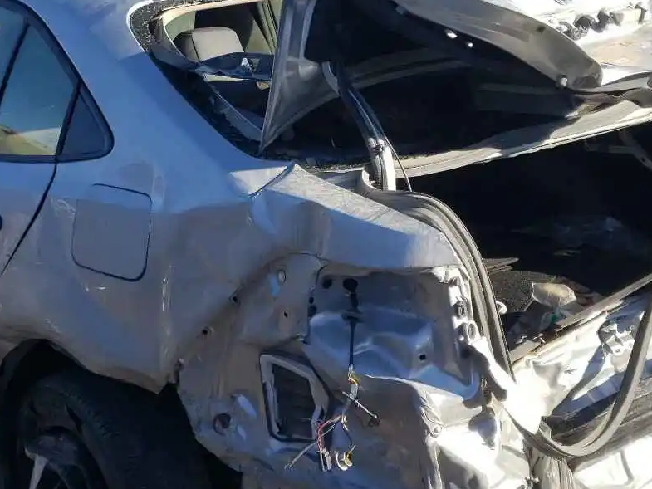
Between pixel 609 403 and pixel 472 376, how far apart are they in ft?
2.08

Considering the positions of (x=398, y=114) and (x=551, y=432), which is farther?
(x=398, y=114)

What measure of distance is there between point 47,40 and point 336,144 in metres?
0.91

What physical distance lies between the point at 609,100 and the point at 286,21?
949mm

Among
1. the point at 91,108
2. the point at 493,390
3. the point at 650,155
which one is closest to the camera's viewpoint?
the point at 493,390

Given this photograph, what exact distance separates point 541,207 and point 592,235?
224 millimetres

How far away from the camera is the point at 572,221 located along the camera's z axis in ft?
11.8

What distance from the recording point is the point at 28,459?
2917 mm

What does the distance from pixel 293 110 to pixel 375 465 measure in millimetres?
860

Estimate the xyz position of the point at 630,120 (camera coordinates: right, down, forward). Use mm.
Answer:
(857, -350, 2918)

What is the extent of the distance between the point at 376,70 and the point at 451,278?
0.80 meters

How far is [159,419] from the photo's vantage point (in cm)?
256

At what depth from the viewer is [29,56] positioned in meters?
2.87

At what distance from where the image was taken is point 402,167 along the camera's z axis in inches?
95.3

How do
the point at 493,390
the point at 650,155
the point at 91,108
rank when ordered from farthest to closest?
the point at 650,155, the point at 91,108, the point at 493,390

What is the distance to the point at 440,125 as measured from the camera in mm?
2956

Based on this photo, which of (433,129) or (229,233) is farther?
(433,129)

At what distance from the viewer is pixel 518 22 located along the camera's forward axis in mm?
2253

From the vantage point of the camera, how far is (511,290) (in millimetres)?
3040

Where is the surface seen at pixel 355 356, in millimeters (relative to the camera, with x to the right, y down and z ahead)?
(59, 227, 2045)

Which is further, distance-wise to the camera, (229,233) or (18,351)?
(18,351)

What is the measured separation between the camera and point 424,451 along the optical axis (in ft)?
6.58

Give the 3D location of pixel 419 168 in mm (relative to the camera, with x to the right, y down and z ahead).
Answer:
(226, -184, 2472)
